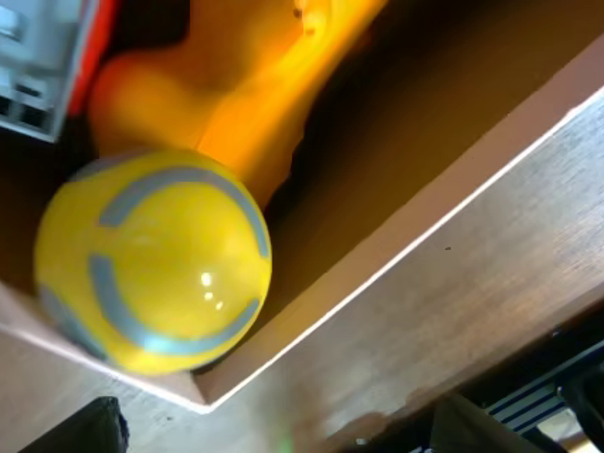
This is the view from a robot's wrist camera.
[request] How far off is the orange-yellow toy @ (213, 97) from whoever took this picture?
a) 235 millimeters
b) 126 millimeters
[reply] b
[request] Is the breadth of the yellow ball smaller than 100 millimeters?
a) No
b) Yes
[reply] b
